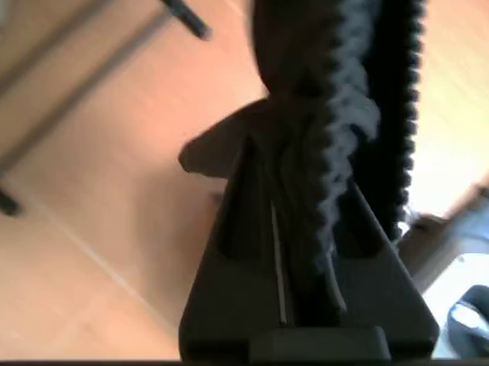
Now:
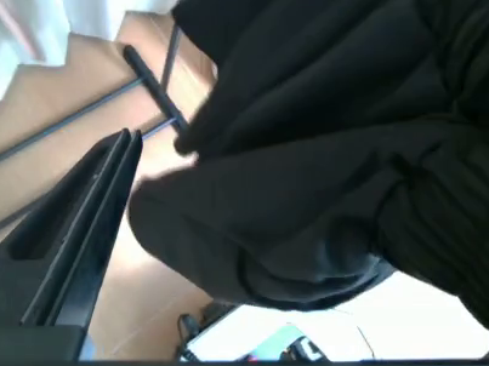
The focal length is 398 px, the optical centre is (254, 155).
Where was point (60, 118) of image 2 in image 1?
[63, 26]
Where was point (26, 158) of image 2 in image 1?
[40, 71]
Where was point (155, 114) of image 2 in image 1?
[158, 8]
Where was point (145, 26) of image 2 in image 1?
out of view
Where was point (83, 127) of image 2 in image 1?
[88, 33]
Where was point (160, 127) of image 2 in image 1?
[168, 21]
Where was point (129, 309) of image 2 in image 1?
[167, 201]
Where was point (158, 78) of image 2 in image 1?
out of view
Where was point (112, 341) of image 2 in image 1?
[157, 230]
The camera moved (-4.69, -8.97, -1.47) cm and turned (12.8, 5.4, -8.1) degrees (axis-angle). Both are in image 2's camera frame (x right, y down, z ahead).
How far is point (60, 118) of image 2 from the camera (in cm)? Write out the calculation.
Same point in image 1: (63, 26)
Lens distortion: small
With the camera's turn undone = (63, 26) rotated by (-12.8, -5.4, 8.1) degrees = (41, 87)
Parallax in y = 87 - 118 = -31 px
Pixels from centre = 87 - 155 = -68 px
Depth = (focal length * move down - pixels from centre * move ahead) / parallax = (398 * (-8.97) - (-68) * (-1.47)) / (-31) = (-3570.06 - 99.96) / (-31) = -3670.02 / (-31) = 118.4 cm
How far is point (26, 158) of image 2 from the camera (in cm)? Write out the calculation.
Same point in image 1: (40, 71)
Lens distortion: small
With the camera's turn undone = (40, 71) rotated by (-12.8, -5.4, 8.1) degrees = (5, 126)
Parallax in y = 126 - 158 = -32 px
Pixels from centre = 126 - 155 = -29 px
Depth = (focal length * move down - pixels from centre * move ahead) / parallax = (398 * (-8.97) - (-29) * (-1.47)) / (-32) = (-3570.06 - 42.63) / (-32) = -3612.69 / (-32) = 112.9 cm
